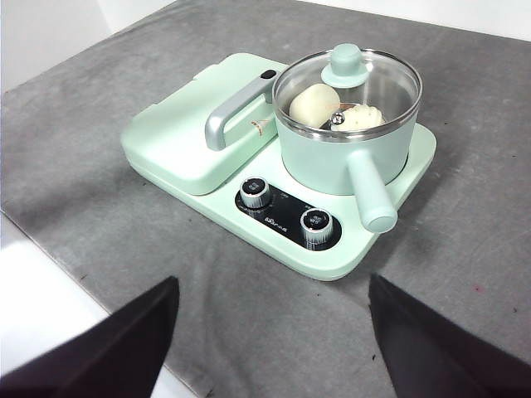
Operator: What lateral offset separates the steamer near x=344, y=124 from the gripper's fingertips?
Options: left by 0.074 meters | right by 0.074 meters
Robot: right by 0.074 meters
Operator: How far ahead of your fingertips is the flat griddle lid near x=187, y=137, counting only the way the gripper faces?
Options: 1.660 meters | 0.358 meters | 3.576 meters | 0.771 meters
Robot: 0.358 meters
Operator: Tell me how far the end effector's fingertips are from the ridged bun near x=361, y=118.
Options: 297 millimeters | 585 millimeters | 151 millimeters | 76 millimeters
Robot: 297 millimeters
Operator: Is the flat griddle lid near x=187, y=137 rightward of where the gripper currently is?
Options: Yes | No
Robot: No
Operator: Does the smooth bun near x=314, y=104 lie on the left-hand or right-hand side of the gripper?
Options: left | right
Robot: right
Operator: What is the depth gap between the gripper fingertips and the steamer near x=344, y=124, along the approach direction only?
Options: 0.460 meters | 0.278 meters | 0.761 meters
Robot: 0.278 meters
